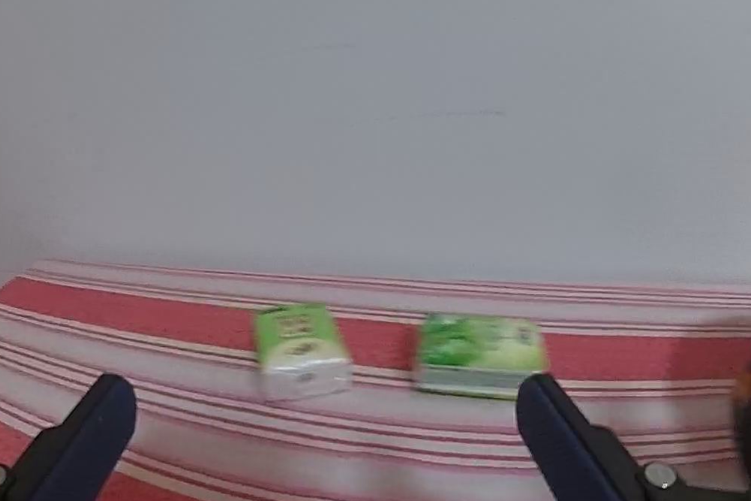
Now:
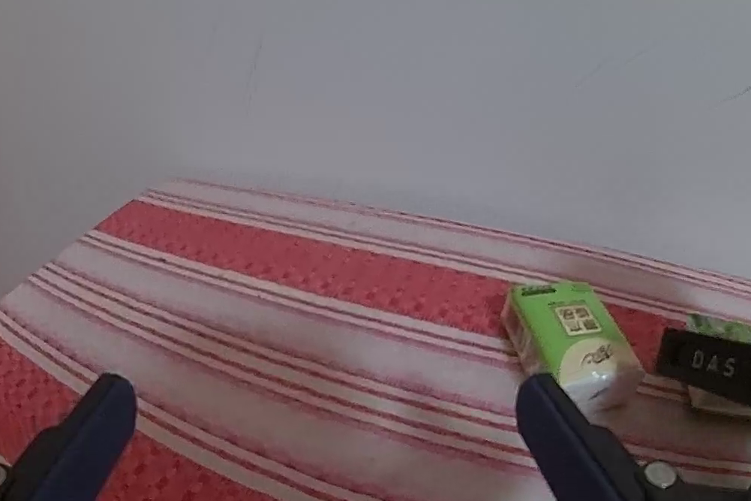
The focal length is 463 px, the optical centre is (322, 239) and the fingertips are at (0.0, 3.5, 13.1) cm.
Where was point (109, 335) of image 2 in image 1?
[34, 383]
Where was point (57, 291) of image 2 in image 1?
out of view
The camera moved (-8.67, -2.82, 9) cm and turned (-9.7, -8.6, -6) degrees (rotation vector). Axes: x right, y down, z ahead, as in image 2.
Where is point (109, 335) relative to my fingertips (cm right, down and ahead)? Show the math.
Same point in image 1: (34, 383)
Lens distortion: too large to triangulate
Depth by eye: about 24.7 cm
Right of the camera: about -12.5 cm
Down from the camera: about 5.6 cm
Offset = (right, down, depth) - fingertips = (-12.5, 5.6, 24.7) - (0.0, 3.5, 13.1) = (-12.5, 2.1, 11.6) cm
Between the fingers? no
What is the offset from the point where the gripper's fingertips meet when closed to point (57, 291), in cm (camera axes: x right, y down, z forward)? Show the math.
Same point in image 1: out of view, so can't triangulate
Depth by eye: about 28.2 cm
Right of the camera: about -18.4 cm
Down from the camera: about 3.6 cm
Offset = (right, down, depth) - fingertips = (-18.4, 3.6, 28.2) - (0.0, 3.5, 13.1) = (-18.4, 0.1, 15.1) cm
Between the fingers? no
